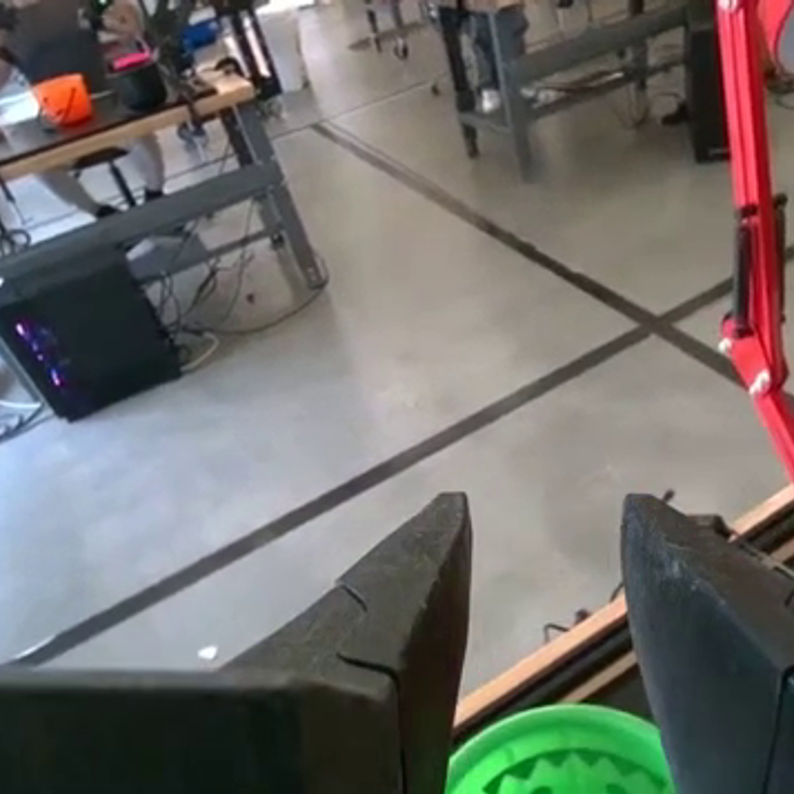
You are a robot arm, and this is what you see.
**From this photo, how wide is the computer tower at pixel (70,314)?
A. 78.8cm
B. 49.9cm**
B

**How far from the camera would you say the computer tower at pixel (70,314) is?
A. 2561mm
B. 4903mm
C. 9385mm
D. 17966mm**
A

